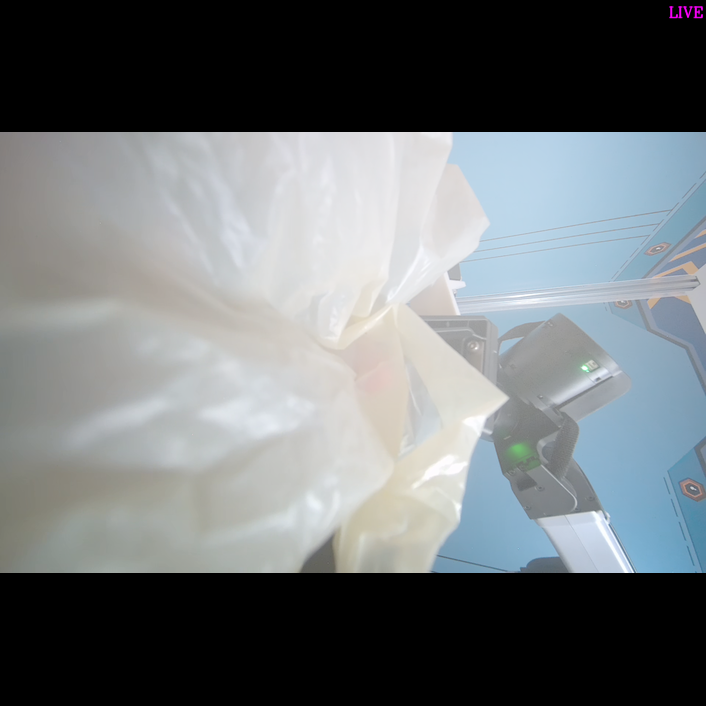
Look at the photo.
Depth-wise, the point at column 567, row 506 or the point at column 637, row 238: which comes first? the point at column 567, row 506
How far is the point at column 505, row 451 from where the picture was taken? approx. 23.0 centimeters
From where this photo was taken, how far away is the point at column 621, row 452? approx. 65.4 centimeters
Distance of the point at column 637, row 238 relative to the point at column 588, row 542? approx. 79.5 centimeters
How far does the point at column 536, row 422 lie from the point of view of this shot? approx. 21.7 centimeters
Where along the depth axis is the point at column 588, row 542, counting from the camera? approx. 23.3 centimeters
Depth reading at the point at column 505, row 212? approx. 63.1 centimeters
